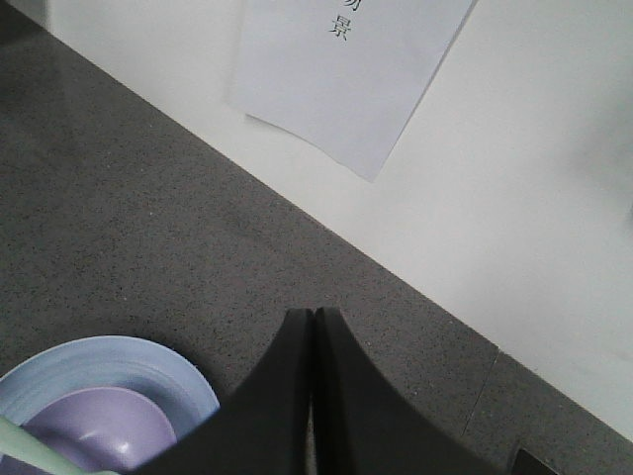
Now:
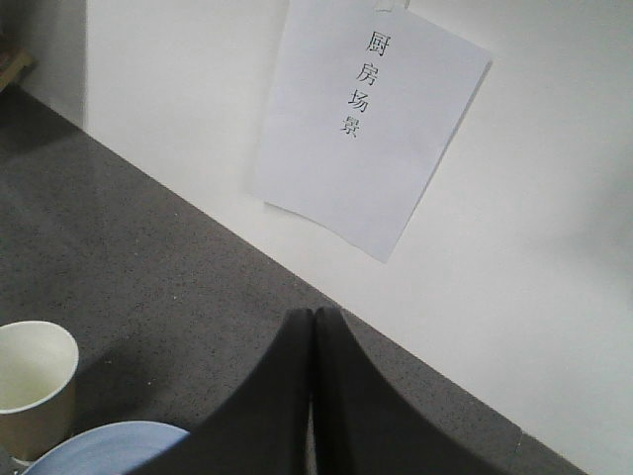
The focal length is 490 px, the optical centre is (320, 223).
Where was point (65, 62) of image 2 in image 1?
out of view
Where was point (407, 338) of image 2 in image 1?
[391, 259]
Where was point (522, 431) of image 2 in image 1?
[499, 350]
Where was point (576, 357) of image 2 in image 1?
[560, 280]
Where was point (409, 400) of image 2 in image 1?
[390, 319]
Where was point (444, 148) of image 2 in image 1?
[443, 55]
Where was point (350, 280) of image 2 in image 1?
[335, 199]
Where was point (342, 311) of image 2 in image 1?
[326, 231]
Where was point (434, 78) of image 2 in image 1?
out of view
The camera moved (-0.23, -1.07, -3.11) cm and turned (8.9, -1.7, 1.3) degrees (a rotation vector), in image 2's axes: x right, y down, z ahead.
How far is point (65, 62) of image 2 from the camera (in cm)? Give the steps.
In image 1: out of view, so can't triangulate
Depth: about 83.7 cm
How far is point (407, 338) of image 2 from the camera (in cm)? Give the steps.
In image 1: (391, 259)
Lens distortion: small
With the camera's turn undone = (391, 259) rotated by (-8.9, 1.7, -1.3) degrees = (410, 336)
Shift in x = 410 - 407 = 3 px, too small to triangulate
Depth: about 67.5 cm
